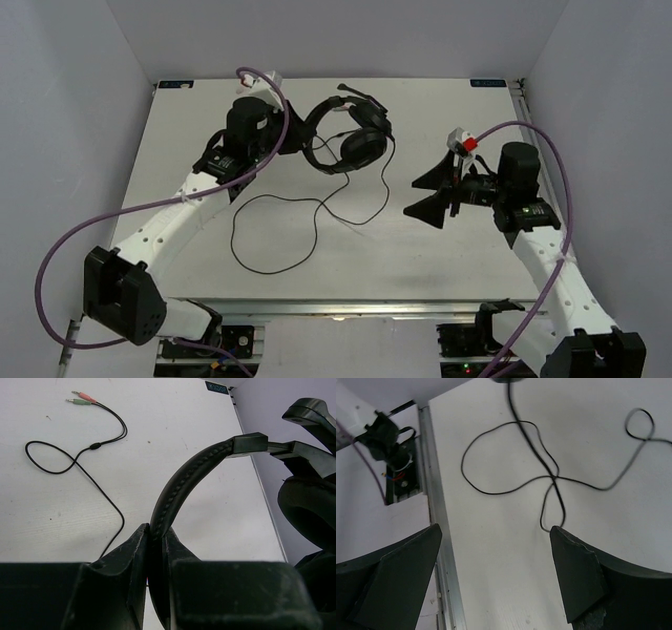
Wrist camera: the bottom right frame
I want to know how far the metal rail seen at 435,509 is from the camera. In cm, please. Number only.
47.9
